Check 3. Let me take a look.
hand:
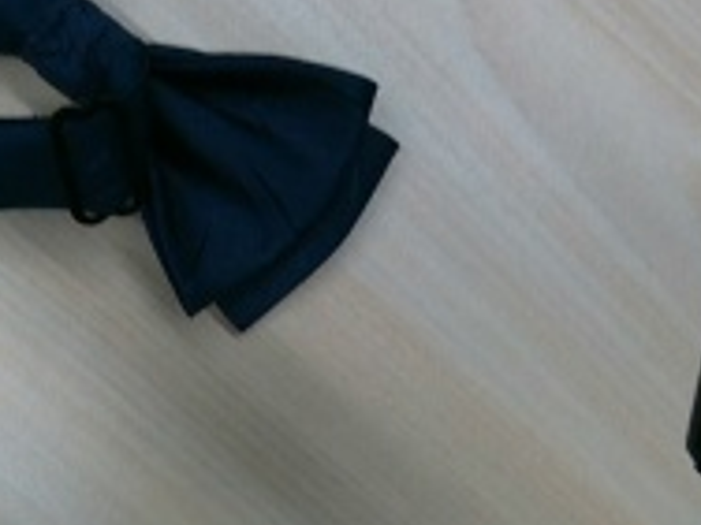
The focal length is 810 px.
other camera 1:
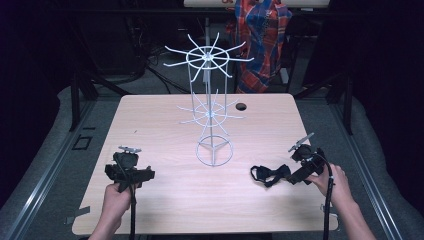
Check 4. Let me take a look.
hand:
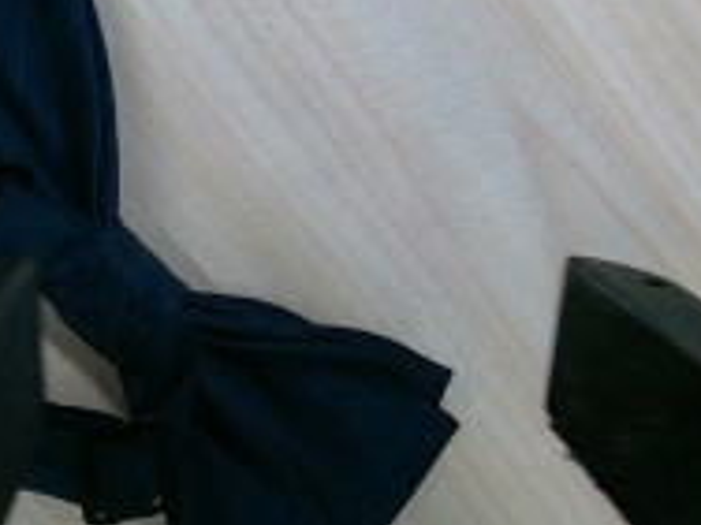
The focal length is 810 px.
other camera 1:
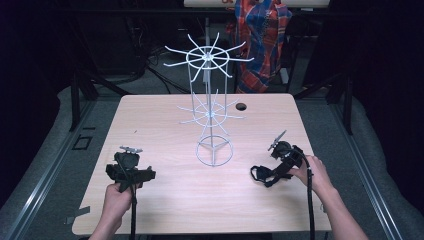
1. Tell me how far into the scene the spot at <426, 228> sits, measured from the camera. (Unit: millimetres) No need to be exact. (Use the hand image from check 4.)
146mm
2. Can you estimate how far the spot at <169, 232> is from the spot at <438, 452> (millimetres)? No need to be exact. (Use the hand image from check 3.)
72mm
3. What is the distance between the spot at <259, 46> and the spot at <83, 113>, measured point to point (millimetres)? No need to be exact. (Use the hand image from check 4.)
32mm
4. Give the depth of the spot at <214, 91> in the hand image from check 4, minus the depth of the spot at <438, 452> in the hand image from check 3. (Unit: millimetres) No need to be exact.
-40mm
